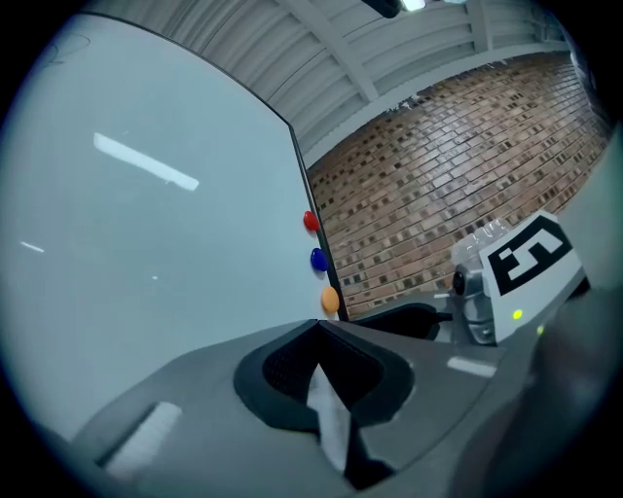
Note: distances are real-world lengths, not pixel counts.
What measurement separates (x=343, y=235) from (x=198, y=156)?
2.978 ft

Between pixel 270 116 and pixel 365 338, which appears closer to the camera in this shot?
pixel 365 338

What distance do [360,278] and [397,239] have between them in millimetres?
305

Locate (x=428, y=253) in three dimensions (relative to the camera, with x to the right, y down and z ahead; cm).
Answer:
(57.1, 2.5, 62.4)

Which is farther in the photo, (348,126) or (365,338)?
(348,126)

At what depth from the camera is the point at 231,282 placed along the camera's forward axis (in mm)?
84

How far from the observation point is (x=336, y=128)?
1.137 metres

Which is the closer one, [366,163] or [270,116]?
[270,116]

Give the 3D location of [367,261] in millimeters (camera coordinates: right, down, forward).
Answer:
(312, 74, 826)

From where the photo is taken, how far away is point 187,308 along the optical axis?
0.057m

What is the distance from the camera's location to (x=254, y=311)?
107mm

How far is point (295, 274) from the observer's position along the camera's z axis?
0.144 meters

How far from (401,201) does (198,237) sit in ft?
2.983

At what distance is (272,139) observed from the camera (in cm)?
21.8

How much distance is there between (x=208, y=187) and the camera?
92mm

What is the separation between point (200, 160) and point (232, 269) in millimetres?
95

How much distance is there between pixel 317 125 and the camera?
1.259m

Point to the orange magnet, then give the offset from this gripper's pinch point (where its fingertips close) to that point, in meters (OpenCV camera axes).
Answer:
[331,299], offset (0.011, 0.003, 0.047)
